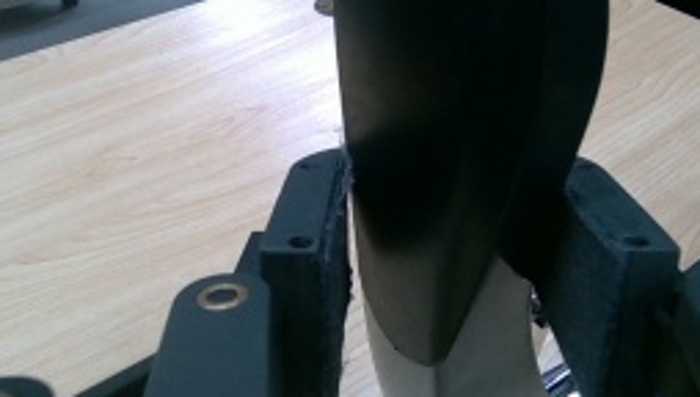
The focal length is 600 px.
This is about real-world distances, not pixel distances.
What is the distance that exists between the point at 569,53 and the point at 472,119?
0.01 metres

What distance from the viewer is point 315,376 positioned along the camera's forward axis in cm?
8.1

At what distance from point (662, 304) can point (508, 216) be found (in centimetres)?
2.2

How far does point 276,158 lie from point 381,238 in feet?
1.02

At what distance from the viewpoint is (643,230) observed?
0.246ft

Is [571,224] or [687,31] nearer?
[571,224]

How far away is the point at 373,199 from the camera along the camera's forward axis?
10.3 centimetres

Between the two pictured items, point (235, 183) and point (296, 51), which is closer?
point (235, 183)

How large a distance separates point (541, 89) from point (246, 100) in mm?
399

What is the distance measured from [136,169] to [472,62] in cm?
36.5

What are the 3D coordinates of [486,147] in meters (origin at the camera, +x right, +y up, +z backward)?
(0.018, 0.007, -0.077)

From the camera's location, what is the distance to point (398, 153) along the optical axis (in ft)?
0.30

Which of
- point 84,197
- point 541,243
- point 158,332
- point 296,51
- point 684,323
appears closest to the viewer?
point 684,323

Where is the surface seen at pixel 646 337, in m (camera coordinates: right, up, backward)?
(0.037, -0.017, -0.074)

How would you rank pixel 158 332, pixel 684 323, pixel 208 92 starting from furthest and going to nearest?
pixel 208 92, pixel 158 332, pixel 684 323

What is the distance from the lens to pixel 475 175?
3.10 inches

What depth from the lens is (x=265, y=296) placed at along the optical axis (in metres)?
0.07

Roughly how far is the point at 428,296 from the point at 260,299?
0.03m

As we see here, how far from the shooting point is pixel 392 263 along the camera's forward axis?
9.9cm

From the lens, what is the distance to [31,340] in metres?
0.31

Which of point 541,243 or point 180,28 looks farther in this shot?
point 180,28

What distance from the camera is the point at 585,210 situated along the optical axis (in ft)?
0.27

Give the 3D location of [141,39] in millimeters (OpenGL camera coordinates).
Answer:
(-180, 138, -521)
